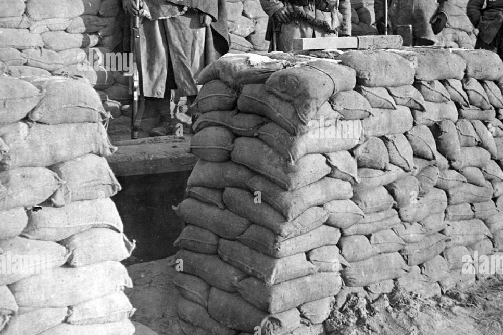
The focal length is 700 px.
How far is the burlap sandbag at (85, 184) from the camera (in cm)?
276.2
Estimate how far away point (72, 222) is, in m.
2.707
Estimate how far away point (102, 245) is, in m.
2.770
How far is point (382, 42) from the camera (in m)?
4.539
